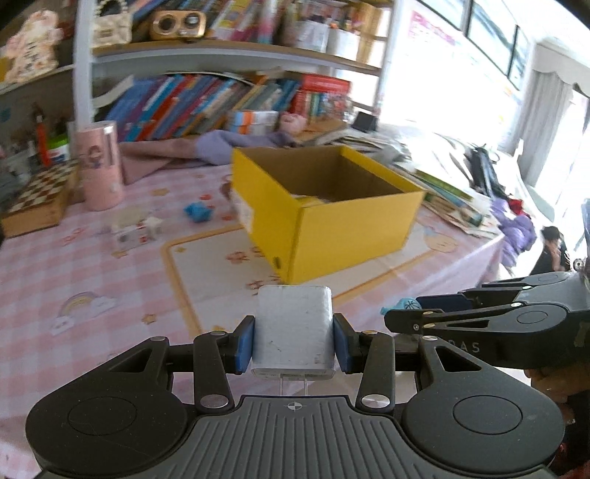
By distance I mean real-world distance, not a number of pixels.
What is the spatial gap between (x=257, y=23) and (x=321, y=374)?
0.86 metres

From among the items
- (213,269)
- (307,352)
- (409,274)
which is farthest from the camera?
(409,274)

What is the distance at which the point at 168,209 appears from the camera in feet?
1.53

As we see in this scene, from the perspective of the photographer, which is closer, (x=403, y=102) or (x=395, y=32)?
(x=395, y=32)

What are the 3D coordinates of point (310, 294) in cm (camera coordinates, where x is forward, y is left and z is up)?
(14.1, -0.7, -2.1)

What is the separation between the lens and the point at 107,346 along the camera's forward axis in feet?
0.78

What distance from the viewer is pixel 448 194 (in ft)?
2.02

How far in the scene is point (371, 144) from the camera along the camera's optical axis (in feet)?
2.43

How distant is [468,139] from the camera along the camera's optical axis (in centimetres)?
187.4

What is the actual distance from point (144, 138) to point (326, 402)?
811 mm

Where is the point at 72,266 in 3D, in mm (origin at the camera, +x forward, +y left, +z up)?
(313, 336, -19)

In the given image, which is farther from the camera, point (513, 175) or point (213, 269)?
point (513, 175)

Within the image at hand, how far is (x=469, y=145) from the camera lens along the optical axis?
5.248 feet

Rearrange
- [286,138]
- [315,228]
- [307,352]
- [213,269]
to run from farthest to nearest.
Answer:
[286,138] → [213,269] → [315,228] → [307,352]

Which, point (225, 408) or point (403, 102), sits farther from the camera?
point (403, 102)

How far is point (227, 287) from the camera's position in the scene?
0.34 metres

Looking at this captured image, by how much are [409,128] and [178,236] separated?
1371mm

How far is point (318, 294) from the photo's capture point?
141mm

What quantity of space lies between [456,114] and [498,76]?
0.86m

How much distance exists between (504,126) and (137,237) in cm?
341.9

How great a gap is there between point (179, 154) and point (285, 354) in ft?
2.00

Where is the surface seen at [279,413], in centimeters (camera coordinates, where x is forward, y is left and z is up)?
(5.6, 0.4, -3.7)

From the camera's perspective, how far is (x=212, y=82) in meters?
0.65
